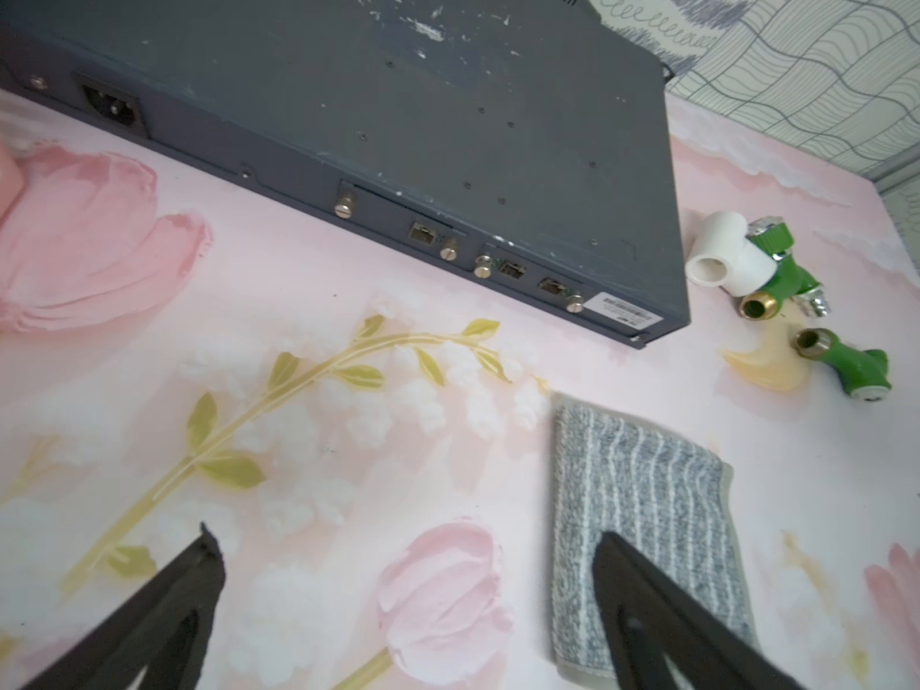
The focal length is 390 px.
- i need the depth for the cloth at pixel [639, 485]
A: 24 centimeters
B: 47 centimeters
- A
- i need the depth for the green tap at pixel [792, 281]
A: 34 centimeters
B: 114 centimeters
C: 62 centimeters
- A
- teleop check: sideways distance from claw to the cloth at pixel [639, 485]?
A: 14 centimeters left
B: 14 centimeters right
- B
